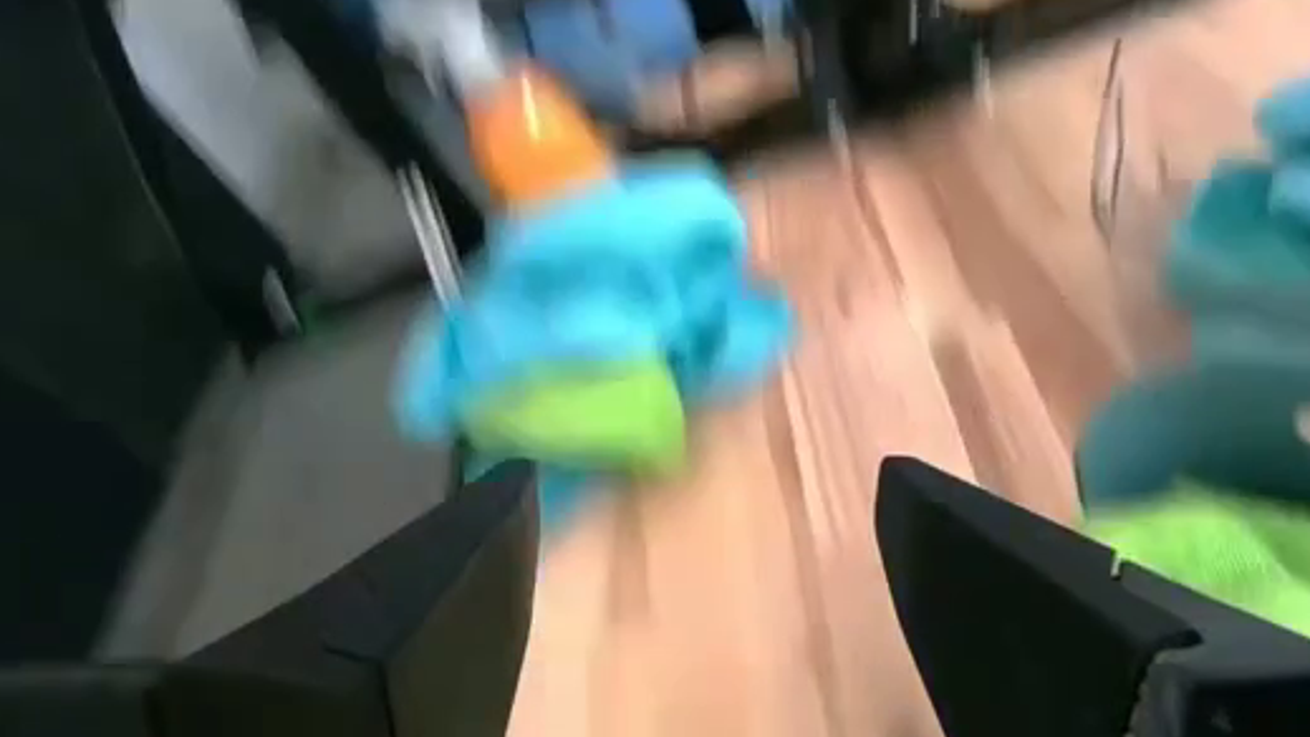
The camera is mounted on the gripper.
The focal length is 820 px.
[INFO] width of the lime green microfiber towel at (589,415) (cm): 6
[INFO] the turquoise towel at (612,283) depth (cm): 50
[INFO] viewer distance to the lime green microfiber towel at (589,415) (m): 0.48
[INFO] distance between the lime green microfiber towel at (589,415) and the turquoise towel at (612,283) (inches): 3
